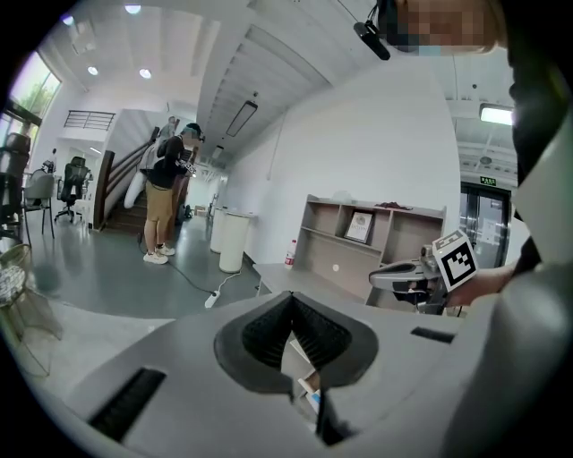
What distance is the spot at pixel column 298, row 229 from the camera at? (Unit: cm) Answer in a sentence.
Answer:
The spot at pixel column 298, row 229 lies at roughly 125.6 centimetres from the camera.
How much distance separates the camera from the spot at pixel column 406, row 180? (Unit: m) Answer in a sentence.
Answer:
The distance between the lens and the spot at pixel column 406, row 180 is 0.612 metres.
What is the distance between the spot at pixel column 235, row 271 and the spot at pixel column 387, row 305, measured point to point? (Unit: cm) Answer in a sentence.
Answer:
The distance of the spot at pixel column 235, row 271 from the spot at pixel column 387, row 305 is about 152.7 centimetres.
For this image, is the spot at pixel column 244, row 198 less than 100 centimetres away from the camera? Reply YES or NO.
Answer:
NO
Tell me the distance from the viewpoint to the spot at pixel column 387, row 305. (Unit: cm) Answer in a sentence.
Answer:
Looking through the camera, the spot at pixel column 387, row 305 is about 59.7 centimetres away.
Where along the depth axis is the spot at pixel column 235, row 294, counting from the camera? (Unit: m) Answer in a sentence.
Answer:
The spot at pixel column 235, row 294 lies at roughly 1.120 metres from the camera.
